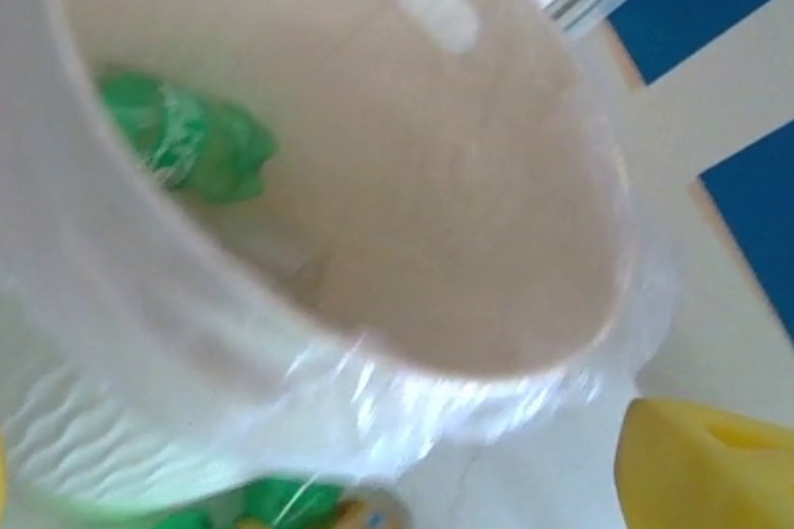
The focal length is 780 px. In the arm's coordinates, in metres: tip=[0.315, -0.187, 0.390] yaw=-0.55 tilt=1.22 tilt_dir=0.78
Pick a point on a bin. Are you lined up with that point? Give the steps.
Bin: pixel (456, 252)
Spot straight below the gripper: below the image
Offset right in the image ≈ 0.199 m
Offset up in the image ≈ 0.185 m
Image right, in the arm's axes = (cos(yaw), sin(yaw)) = (cos(-0.55), sin(-0.55)) = (0.853, -0.523)
Image up, in the arm's axes = (-sin(yaw), cos(yaw)) = (0.523, 0.853)
Move = offset right × image right + offset up × image up = 0.199 × (0.853, -0.523) + 0.185 × (0.523, 0.853) = (0.267, 0.054) m
Target = tip + move = (0.315, -0.187) + (0.267, 0.054) = (0.582, -0.133) m
Length of the move = √(0.267² + 0.054²) = 0.272 m
Lined up (within 0.02 m)? 0.272 ≥ 0.02, so no
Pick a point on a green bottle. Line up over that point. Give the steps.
Green bottle: pixel (183, 131)
Spot straight below the gripper: below the image
Offset right in the image ≈ 0.060 m
Offset up in the image ≈ 0.239 m
Image right, in the arm's axes = (cos(yaw), sin(yaw)) = (cos(-0.55), sin(-0.55)) = (0.853, -0.523)
Image up, in the arm's axes = (-sin(yaw), cos(yaw)) = (0.523, 0.853)
Move = offset right × image right + offset up × image up = 0.060 × (0.853, -0.523) + 0.239 × (0.523, 0.853) = (0.176, 0.172) m
Target = tip + move = (0.315, -0.187) + (0.176, 0.172) = (0.491, -0.015) m
Length of the move = √(0.176² + 0.172²) = 0.246 m
Lined up to begin with (within 0.02 m)? 0.246 ≥ 0.02, so no
